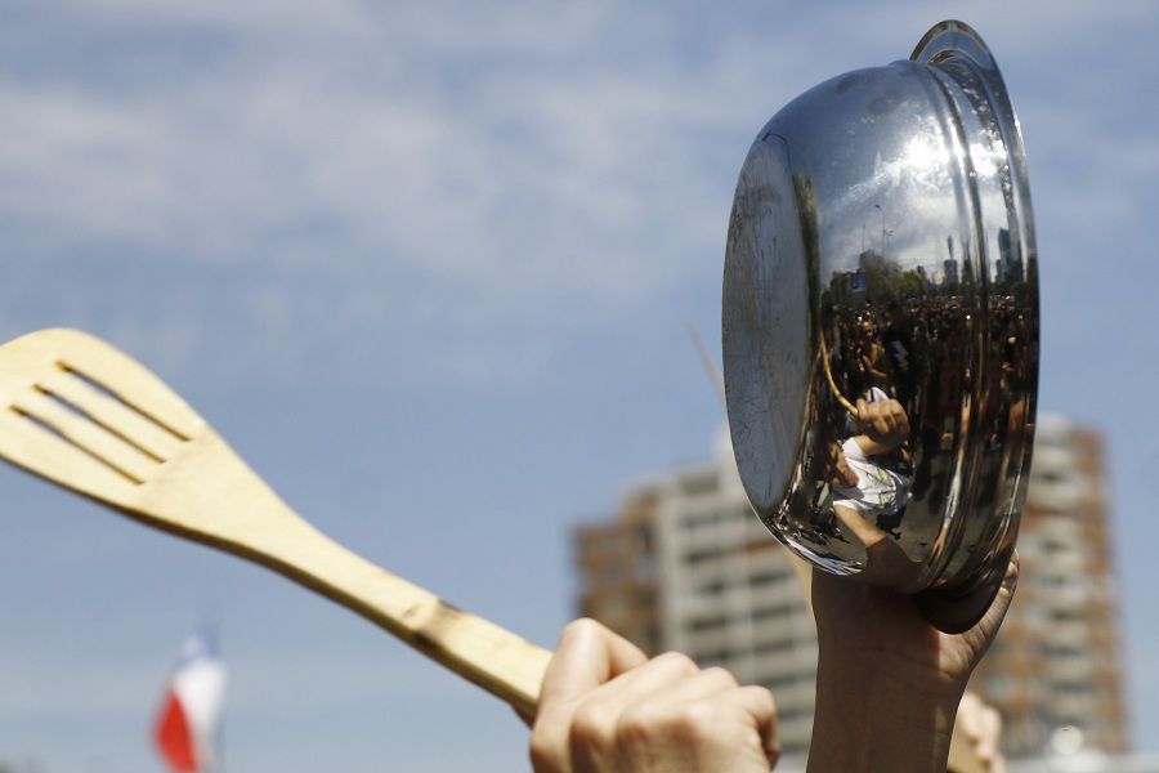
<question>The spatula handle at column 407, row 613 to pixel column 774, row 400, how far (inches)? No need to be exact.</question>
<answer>About 12 in apart.</answer>
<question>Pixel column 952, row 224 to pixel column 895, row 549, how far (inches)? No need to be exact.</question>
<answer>About 5 in apart.</answer>
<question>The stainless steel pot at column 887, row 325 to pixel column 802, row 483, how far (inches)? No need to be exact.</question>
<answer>About 3 in apart.</answer>
